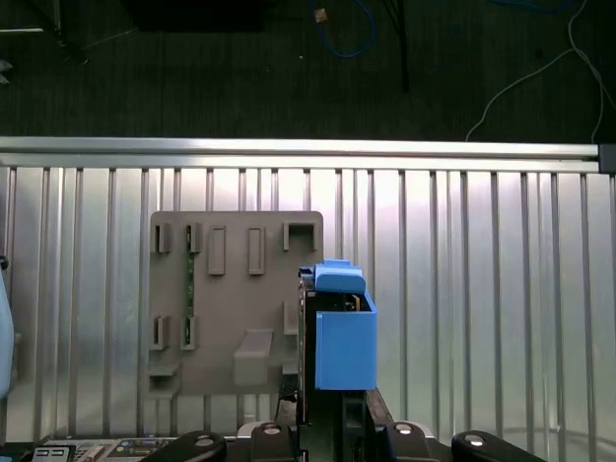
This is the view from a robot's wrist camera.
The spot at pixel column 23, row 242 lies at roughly 0.461 m from the camera.
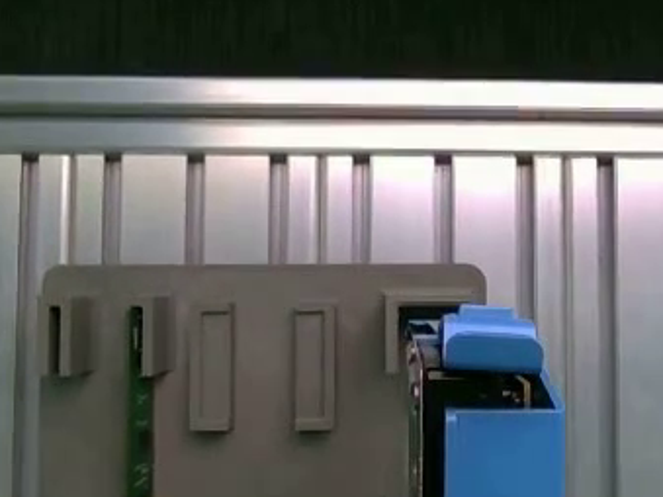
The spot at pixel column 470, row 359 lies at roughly 0.127 m from the camera.
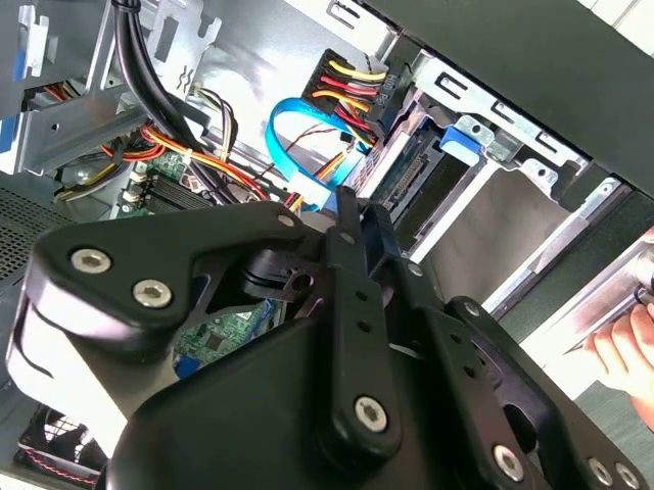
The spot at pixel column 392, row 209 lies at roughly 0.193 m from the camera.
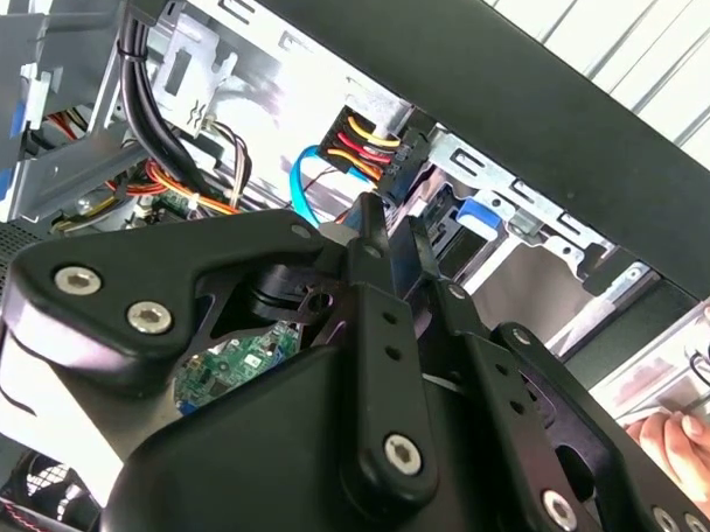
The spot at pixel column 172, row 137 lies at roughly 0.229 m from the camera.
